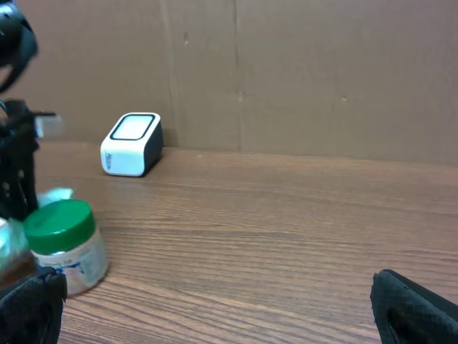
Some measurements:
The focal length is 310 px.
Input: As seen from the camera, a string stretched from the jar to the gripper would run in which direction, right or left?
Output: right
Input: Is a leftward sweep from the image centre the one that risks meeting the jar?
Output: yes
